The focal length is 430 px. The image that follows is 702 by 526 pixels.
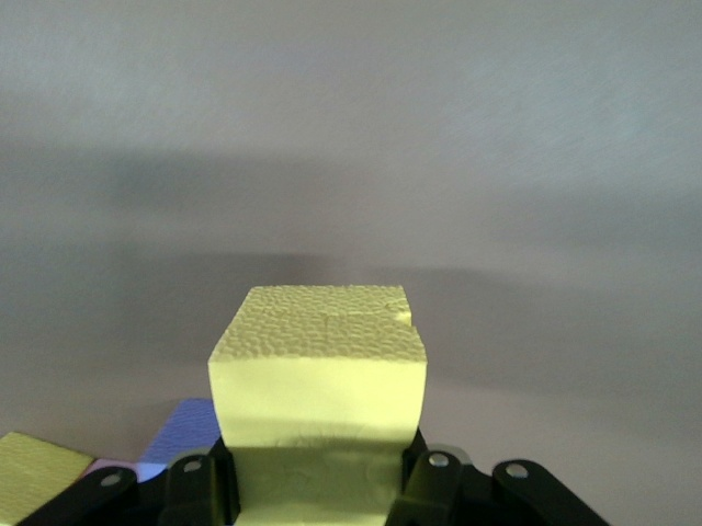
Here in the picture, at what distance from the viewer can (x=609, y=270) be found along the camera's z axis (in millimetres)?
238

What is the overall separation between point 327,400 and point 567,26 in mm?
213

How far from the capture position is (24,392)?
28.1cm

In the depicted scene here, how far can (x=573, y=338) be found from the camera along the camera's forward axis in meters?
0.250

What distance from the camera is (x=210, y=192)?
238 mm

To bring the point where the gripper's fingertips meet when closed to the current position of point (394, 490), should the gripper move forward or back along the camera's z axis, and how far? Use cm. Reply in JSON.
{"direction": "back", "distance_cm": 4.5}

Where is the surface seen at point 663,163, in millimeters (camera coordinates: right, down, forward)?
(163, -53, 222)

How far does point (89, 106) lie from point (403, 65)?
0.170 meters

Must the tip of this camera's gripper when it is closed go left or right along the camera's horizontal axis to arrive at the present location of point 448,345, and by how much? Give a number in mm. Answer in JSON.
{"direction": "right", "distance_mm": 68}

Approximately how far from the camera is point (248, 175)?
0.235m

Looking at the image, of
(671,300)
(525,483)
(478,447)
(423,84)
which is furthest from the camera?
(478,447)

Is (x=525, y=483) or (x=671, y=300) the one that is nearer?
(x=525, y=483)

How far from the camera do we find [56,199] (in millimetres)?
244

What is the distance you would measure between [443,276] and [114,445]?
24.9cm

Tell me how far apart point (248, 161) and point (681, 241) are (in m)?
0.243

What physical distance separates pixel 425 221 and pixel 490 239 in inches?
1.51

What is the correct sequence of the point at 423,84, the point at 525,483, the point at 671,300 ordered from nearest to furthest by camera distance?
the point at 525,483, the point at 423,84, the point at 671,300

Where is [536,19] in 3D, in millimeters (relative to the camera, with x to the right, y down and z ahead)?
(90, -121, 207)

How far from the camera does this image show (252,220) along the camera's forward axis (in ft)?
0.792

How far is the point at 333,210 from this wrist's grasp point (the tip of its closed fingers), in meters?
0.116

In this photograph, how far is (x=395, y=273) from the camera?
245mm

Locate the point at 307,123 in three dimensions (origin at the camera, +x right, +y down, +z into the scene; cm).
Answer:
(-2.4, -7.5, 22.6)

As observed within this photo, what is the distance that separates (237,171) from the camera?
0.769 ft

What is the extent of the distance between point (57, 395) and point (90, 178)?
0.150m

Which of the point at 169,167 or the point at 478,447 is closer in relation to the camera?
the point at 169,167

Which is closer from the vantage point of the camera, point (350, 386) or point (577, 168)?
point (350, 386)

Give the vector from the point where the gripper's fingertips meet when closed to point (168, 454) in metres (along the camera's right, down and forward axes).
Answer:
(-0.091, 0.044, 0.067)
